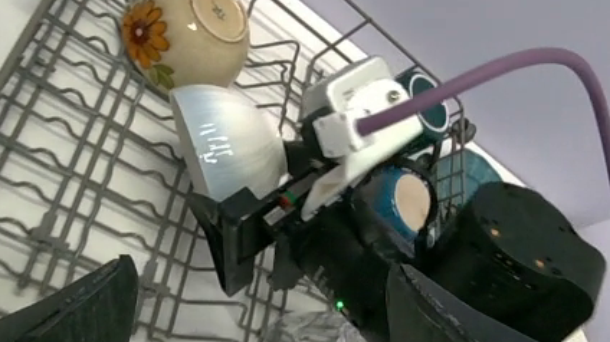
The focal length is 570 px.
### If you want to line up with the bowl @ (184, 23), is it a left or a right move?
Left

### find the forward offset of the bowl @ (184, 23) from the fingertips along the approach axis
318 millimeters

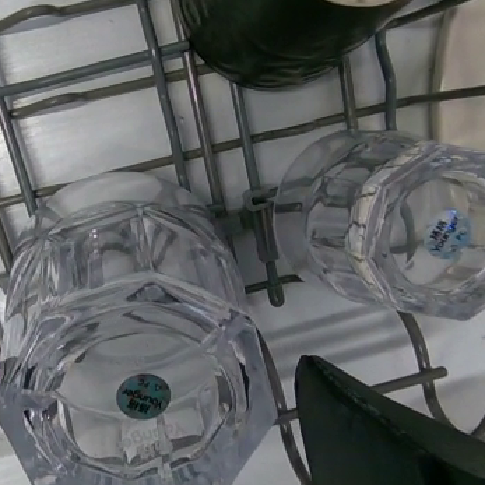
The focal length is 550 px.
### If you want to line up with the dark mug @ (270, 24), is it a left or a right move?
Right

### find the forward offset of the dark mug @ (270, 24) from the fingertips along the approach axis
64 millimeters

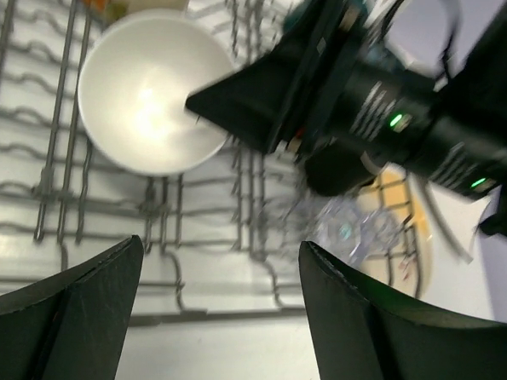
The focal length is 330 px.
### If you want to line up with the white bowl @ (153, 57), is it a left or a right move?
Left

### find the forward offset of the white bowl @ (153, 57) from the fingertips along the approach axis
177 millimeters

